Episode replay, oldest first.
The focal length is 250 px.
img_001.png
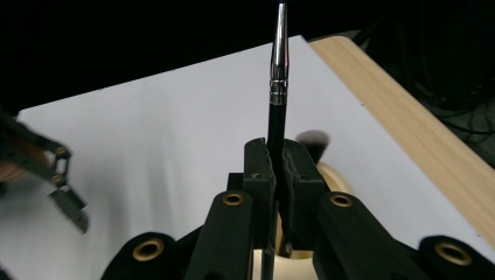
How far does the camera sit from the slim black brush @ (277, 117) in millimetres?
93 millimetres.
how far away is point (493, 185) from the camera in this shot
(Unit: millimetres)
305 millimetres.
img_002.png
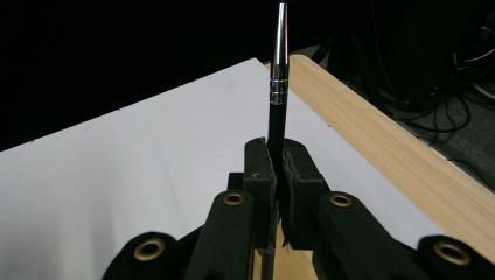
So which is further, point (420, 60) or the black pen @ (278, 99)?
Point (420, 60).
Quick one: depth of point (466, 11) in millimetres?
912 millimetres.
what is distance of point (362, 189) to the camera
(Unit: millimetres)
273 millimetres.
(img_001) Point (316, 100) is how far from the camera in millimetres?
377 millimetres.
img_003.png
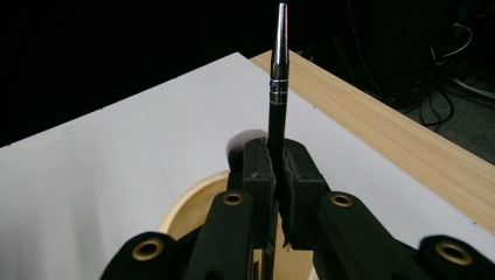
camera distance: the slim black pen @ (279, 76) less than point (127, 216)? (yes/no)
Yes.
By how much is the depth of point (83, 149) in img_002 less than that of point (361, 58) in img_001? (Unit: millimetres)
108 millimetres.
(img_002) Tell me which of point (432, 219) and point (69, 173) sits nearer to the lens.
Point (432, 219).
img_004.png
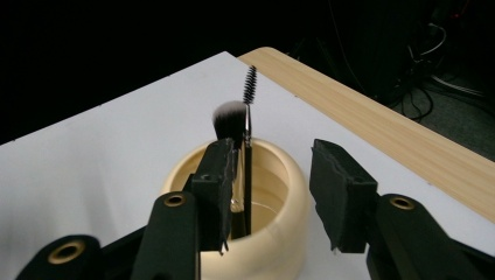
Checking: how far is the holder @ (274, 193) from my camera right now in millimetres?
224 millimetres.
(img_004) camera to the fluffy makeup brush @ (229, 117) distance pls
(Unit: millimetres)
170 millimetres.
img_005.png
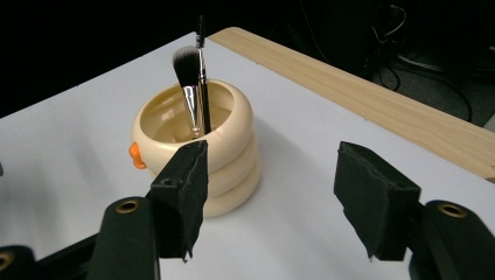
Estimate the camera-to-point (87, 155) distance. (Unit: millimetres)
328 millimetres.
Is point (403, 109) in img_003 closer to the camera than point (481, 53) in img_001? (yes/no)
No.
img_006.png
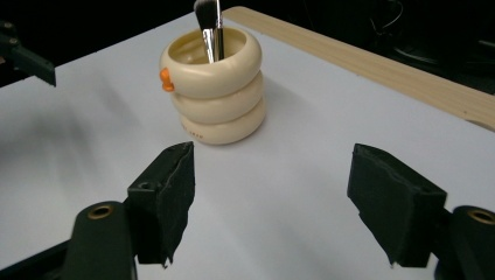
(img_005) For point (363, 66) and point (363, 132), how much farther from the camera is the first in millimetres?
1054 millimetres.
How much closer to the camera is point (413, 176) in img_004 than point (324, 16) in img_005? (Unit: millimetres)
985 millimetres.
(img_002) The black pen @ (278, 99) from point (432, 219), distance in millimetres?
273 millimetres.
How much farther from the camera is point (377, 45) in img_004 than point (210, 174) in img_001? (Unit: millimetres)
845 millimetres.
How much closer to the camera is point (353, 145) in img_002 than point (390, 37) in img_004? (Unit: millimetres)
772 millimetres.
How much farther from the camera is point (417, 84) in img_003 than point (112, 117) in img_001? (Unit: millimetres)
817 millimetres.
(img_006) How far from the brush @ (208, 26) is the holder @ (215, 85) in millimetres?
77 millimetres.
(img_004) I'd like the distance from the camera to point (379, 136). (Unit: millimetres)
330 millimetres.
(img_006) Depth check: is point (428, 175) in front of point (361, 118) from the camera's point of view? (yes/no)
Yes.
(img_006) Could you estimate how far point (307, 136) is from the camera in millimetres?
281 millimetres.
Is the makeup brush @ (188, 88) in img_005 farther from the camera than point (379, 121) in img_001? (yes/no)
No.
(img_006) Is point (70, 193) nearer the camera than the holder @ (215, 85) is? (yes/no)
No.
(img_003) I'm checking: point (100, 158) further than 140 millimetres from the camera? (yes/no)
Yes.
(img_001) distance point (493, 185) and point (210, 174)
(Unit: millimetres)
343 millimetres.
